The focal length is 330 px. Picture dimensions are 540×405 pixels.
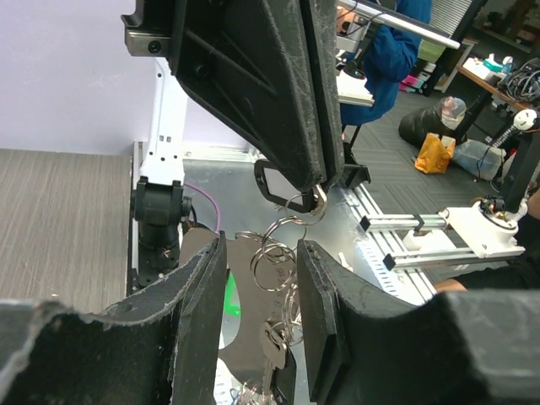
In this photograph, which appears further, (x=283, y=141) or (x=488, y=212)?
(x=488, y=212)

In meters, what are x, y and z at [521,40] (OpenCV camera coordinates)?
(2.964, -1.945, 3.884)

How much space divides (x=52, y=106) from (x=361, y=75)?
43.78 inches

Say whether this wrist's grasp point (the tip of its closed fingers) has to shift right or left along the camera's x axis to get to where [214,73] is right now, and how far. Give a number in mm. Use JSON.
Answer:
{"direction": "left", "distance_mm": 21}

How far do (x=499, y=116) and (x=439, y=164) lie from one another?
1.216 m

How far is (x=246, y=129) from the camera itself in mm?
136

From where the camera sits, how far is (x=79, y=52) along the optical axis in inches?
24.20

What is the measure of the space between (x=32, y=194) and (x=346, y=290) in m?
0.689

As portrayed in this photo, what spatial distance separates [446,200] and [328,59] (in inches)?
113.19

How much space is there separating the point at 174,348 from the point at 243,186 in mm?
720

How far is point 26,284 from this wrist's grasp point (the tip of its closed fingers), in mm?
490

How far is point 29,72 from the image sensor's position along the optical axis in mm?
612

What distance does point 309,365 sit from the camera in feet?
0.365

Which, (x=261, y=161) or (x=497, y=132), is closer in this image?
(x=261, y=161)

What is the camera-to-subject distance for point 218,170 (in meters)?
0.794

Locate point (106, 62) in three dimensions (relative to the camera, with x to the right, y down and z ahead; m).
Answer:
(-0.319, -0.275, 0.639)

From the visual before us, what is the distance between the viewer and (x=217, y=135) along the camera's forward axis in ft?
2.723

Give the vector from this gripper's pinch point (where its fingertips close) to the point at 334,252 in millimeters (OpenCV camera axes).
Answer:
(137, 83, 545)

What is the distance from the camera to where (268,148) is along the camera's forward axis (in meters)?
0.132

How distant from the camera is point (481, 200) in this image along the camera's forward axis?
0.811 m

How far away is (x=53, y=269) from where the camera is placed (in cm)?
50.4

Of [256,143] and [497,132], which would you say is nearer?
[256,143]

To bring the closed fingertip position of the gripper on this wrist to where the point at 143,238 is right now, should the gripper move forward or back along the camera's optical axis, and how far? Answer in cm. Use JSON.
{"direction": "forward", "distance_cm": 40.4}

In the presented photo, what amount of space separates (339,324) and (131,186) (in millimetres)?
690

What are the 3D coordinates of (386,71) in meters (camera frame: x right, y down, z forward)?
(0.465, -0.533, 1.318)

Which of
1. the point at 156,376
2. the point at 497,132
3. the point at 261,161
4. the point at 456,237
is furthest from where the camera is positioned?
the point at 497,132

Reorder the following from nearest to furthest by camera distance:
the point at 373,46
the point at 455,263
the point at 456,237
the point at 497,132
the point at 455,263 → the point at 456,237 → the point at 373,46 → the point at 497,132
